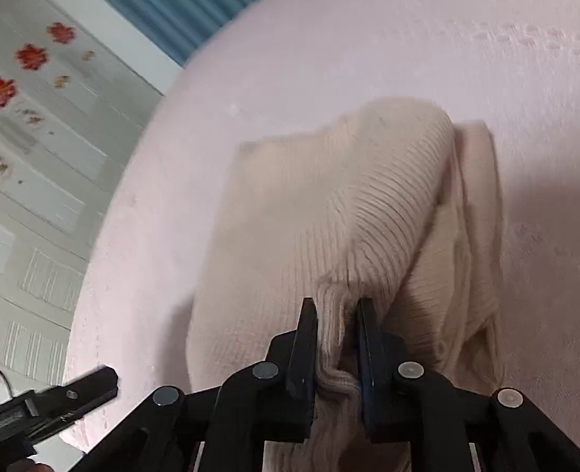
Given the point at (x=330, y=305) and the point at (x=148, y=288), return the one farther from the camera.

the point at (x=148, y=288)

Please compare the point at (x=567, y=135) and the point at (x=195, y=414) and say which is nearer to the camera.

the point at (x=195, y=414)

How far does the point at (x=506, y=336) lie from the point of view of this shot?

13.0 cm

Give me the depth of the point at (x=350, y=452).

9.2 cm

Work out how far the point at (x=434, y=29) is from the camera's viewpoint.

28.5 cm

